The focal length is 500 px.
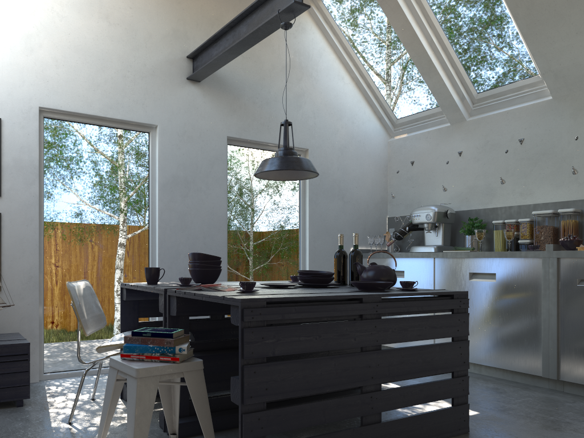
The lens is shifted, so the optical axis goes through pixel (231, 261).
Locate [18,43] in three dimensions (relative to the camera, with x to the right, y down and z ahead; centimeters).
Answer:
(-159, -165, 377)

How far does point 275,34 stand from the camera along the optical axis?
16.3 feet

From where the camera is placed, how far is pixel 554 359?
3.69m

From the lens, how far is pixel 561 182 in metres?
4.17

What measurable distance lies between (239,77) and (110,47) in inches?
49.1

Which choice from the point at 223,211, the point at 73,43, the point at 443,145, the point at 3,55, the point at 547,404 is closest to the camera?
the point at 547,404

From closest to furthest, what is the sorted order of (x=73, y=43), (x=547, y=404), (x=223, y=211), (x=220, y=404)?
1. (x=220, y=404)
2. (x=547, y=404)
3. (x=73, y=43)
4. (x=223, y=211)

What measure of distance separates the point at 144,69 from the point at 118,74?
24cm

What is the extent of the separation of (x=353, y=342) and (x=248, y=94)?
319 cm

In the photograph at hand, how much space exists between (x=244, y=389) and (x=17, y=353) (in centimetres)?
182

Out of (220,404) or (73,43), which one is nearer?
(220,404)

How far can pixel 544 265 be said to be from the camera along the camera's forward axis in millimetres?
3744

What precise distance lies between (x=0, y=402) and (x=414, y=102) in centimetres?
486

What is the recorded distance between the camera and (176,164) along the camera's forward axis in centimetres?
443

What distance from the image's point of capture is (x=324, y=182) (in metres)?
5.30

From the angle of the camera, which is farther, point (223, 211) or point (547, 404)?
point (223, 211)

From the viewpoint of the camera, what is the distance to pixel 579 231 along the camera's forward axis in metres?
4.02

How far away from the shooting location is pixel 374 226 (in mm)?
5678

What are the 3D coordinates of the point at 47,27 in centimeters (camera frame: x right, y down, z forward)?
(-141, -182, 388)

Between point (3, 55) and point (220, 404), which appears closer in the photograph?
point (220, 404)

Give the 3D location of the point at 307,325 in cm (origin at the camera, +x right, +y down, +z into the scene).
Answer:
(34, 28, 221)

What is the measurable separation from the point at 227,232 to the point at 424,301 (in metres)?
2.46

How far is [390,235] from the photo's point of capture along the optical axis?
5.63 m
